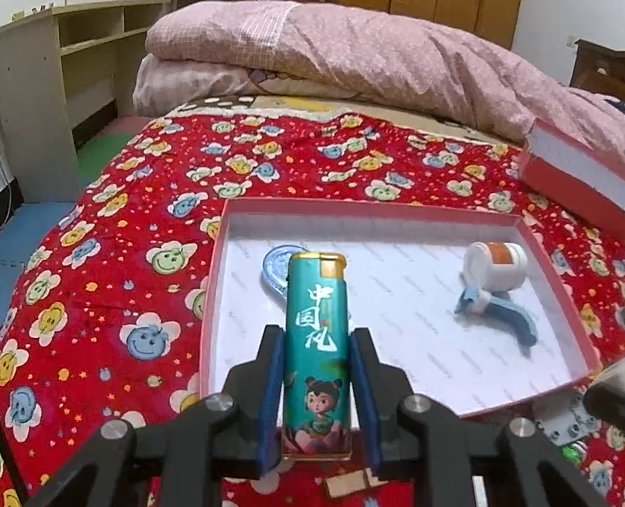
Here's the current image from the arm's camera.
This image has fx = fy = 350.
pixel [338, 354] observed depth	0.109 meters
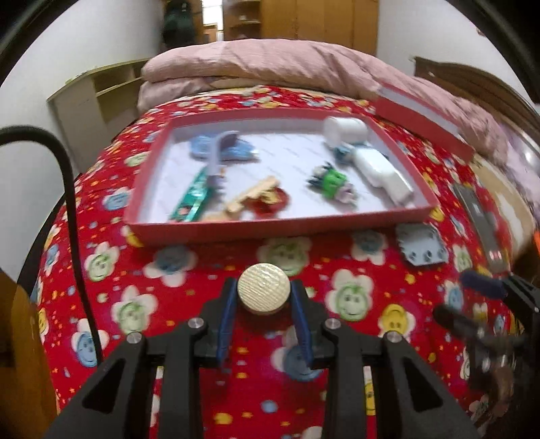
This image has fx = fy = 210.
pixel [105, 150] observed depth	0.300 meters
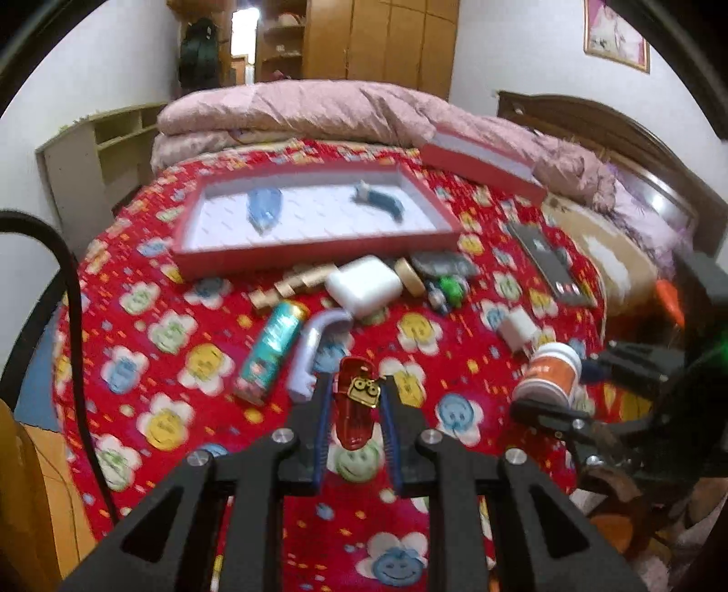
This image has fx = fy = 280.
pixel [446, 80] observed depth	2.224 meters
